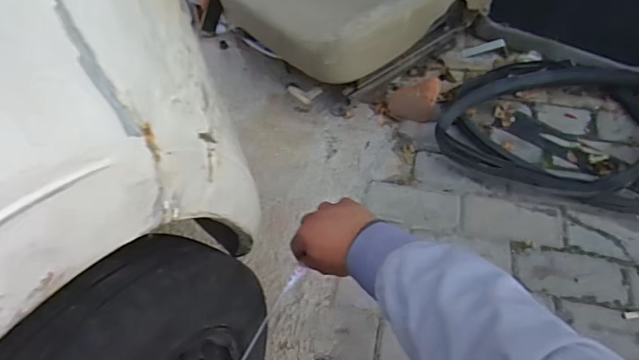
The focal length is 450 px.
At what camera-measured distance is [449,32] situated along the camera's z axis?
121.0cm

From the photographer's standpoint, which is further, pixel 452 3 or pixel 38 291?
pixel 452 3

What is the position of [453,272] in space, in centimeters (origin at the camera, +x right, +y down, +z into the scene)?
(11.2, 7.8, 37.6)

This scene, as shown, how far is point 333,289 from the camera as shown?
85.5 centimetres

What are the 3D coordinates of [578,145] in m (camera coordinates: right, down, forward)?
(0.582, -0.079, 1.010)

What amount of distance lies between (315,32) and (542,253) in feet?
2.11

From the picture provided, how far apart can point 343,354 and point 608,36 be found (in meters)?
0.98

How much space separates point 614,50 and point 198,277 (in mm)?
1141

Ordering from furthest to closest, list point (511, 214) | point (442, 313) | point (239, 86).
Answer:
point (239, 86), point (511, 214), point (442, 313)

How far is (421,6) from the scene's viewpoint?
0.97 metres

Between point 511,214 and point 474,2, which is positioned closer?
point 511,214

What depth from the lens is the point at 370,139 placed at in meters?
1.09

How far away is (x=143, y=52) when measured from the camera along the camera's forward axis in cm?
30.6

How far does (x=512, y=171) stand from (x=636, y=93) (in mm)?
446

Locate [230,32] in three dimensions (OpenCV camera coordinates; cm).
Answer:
(-27.2, -44.9, 136.8)

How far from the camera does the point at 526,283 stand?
0.86 m

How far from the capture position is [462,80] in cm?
120.1

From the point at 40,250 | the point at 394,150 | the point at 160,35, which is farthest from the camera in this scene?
the point at 394,150

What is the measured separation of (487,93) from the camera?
109.0cm

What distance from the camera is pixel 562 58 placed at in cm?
116.5

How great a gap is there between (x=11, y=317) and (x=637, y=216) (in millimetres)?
1047

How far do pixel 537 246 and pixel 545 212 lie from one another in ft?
0.28

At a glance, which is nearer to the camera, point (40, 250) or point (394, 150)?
point (40, 250)
